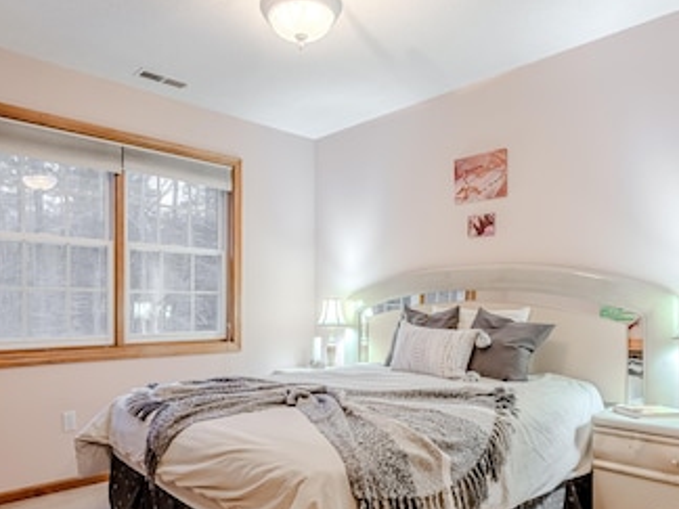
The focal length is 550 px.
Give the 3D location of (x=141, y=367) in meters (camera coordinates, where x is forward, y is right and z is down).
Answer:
(3.69, -1.40, 0.80)

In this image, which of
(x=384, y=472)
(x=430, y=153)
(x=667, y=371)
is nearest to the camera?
(x=384, y=472)

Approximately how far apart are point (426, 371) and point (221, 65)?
89.8 inches

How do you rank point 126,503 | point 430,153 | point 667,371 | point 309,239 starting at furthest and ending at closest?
point 309,239 → point 430,153 → point 667,371 → point 126,503

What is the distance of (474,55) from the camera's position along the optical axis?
3469mm

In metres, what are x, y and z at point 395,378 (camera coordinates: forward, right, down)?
(3.06, 0.31, 0.71)

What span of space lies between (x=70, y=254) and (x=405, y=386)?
2.35 metres

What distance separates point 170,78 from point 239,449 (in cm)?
278

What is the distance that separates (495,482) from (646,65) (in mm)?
2437

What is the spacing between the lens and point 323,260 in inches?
191

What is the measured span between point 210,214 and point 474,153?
2042mm

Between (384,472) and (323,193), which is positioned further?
(323,193)

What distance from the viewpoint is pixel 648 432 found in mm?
2455

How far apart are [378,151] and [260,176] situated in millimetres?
983

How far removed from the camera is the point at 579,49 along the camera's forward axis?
3.41 metres

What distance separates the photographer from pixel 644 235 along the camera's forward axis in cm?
309

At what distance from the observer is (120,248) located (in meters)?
3.69

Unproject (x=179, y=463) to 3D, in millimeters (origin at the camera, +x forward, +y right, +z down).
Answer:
(1906, -593, 773)

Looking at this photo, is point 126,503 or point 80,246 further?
point 80,246

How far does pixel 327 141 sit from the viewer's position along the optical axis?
16.2 feet

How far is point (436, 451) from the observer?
5.84ft

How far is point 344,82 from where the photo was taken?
3832 millimetres

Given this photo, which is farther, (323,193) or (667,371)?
(323,193)
